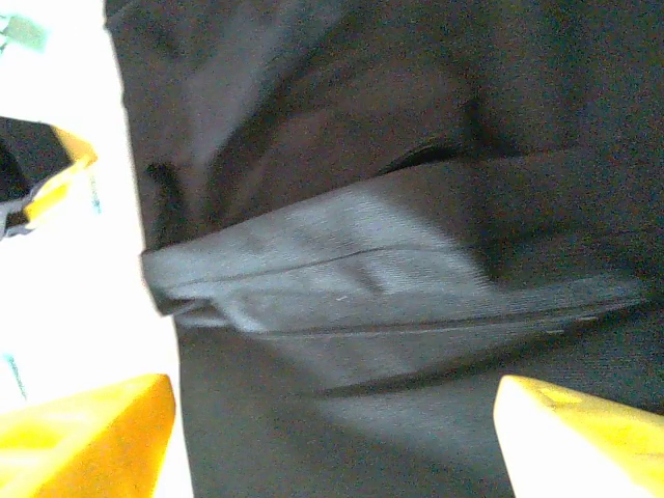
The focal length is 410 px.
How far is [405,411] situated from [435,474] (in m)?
0.03

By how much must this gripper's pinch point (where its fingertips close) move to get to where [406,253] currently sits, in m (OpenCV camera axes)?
(0.022, -0.032, 0.032)

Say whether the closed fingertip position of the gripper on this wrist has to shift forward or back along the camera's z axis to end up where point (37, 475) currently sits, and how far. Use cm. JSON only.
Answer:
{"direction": "back", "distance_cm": 3.9}

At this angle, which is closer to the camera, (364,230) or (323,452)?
(364,230)

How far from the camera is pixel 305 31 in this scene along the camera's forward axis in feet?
0.48

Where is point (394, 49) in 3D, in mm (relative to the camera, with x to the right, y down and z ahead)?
(24, -74, 149)

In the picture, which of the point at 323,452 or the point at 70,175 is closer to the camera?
the point at 323,452

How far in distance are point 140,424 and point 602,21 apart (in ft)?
0.53

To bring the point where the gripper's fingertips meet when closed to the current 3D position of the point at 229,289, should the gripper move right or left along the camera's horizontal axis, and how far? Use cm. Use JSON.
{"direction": "left", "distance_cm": 4.9}

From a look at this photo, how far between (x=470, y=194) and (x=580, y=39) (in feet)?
0.20

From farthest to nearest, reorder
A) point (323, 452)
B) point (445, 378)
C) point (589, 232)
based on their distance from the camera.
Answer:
point (323, 452)
point (445, 378)
point (589, 232)

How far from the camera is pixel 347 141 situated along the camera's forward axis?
6.31 inches

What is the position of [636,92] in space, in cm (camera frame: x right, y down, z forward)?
(9.0, -4.6, 11.9)

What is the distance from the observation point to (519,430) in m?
0.08

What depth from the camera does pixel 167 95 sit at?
19.5 centimetres

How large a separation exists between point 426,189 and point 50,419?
9.9 centimetres

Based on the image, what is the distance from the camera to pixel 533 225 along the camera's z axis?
0.12 meters

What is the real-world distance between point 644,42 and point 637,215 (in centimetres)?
5.1

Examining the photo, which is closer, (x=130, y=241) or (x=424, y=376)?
(x=424, y=376)

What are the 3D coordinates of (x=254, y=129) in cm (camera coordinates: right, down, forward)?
(-3.2, -5.1, 17.5)

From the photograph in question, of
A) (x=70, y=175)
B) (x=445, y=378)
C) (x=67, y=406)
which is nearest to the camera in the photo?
(x=67, y=406)

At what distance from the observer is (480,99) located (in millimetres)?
134

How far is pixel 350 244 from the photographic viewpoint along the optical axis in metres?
0.14

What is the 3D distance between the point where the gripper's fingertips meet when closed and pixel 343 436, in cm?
10.3

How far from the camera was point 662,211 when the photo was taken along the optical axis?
0.370 ft

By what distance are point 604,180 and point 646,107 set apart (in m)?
0.03

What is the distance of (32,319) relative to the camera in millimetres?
491
